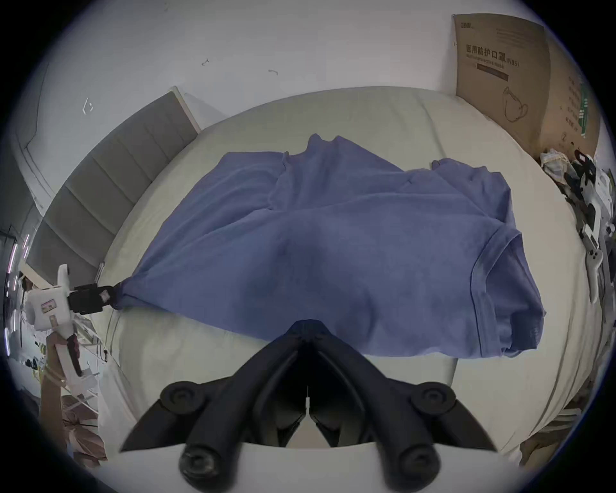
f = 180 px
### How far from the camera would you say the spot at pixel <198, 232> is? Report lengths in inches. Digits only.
9.4

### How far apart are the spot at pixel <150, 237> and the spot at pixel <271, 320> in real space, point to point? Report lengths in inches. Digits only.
15.1

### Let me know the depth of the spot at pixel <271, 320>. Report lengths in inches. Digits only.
6.3

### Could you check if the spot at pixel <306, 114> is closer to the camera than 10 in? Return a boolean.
false

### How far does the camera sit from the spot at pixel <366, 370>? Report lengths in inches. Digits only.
2.3

